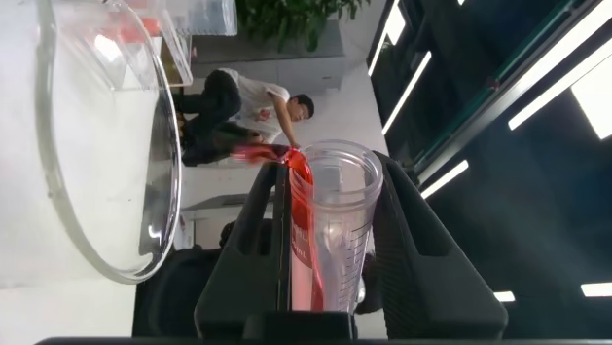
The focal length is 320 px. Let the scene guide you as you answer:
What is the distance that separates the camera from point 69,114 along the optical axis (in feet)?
0.745

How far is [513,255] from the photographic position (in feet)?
12.934

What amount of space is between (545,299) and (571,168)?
1.633m

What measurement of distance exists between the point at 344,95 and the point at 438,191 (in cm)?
241.2

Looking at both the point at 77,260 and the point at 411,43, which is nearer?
the point at 77,260

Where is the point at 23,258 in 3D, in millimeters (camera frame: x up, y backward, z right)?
(-48, -175, -159)

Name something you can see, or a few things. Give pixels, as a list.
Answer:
- tube (331, 239)
- beaker (112, 142)

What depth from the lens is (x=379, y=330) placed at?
8.776 ft

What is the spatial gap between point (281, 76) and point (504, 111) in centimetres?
254.2

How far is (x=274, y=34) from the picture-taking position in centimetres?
292.4

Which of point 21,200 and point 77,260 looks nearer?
point 21,200

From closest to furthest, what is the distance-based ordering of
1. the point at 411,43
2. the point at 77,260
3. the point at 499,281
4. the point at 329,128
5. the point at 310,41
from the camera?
1. the point at 77,260
2. the point at 310,41
3. the point at 329,128
4. the point at 499,281
5. the point at 411,43

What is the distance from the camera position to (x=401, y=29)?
4899 millimetres

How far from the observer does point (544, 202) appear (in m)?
3.440

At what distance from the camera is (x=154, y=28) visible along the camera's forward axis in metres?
0.254

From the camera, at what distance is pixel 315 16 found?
9.067ft

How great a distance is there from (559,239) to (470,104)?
1.733 meters

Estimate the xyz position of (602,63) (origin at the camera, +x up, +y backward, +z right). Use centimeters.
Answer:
(86.1, -249.9, 235.7)
